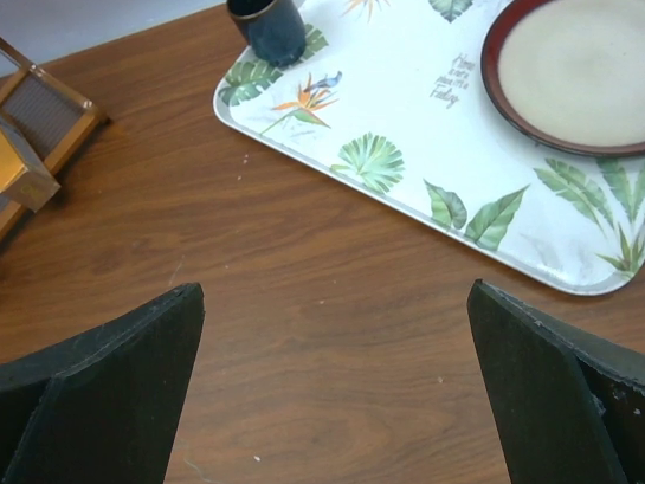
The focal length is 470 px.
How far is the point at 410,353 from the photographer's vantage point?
0.379 m

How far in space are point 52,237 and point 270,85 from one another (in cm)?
30.5

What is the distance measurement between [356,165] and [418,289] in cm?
13.6

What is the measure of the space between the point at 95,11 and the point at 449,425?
67.3cm

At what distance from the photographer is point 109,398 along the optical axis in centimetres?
9.2

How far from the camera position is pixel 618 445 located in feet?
0.227

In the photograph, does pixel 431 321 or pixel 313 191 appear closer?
pixel 431 321

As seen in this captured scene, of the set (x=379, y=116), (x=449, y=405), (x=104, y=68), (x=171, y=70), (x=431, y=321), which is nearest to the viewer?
(x=449, y=405)

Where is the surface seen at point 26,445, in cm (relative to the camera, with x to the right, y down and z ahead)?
(-4.3, 3.0, 6.9)

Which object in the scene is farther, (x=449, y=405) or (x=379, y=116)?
(x=379, y=116)

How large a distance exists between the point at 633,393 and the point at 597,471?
0.063 feet

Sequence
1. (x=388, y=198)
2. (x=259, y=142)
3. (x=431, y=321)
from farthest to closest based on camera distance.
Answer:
(x=259, y=142), (x=388, y=198), (x=431, y=321)

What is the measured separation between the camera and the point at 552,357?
9.1 centimetres

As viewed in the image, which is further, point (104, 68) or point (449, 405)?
point (104, 68)

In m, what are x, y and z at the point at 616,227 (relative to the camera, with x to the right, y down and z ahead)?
(0.234, -0.011, 0.361)

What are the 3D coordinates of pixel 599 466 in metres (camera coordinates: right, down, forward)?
(0.045, 0.037, 0.074)

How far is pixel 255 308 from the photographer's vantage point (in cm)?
43.5

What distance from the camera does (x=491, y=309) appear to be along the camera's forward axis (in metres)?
0.128

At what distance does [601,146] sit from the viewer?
0.373 meters

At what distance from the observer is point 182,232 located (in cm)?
49.1

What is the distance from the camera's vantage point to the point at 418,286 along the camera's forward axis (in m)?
0.396

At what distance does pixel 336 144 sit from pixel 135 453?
15.45 inches

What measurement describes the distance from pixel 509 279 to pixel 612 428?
323 millimetres
